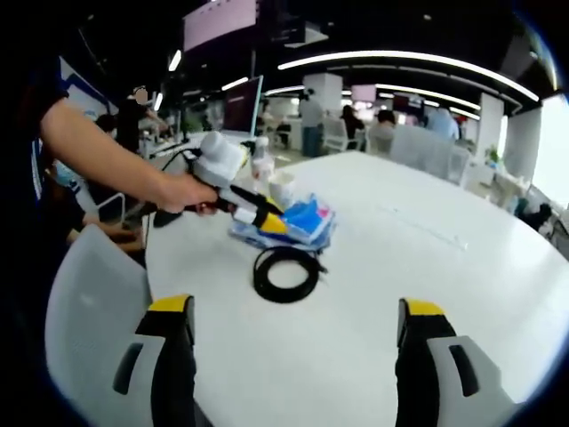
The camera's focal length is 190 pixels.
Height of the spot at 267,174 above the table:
8 cm
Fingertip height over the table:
13 cm
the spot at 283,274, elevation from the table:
0 cm
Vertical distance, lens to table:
24 cm
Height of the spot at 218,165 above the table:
18 cm
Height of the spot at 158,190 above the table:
16 cm
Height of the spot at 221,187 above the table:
14 cm
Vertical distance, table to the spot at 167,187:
16 cm
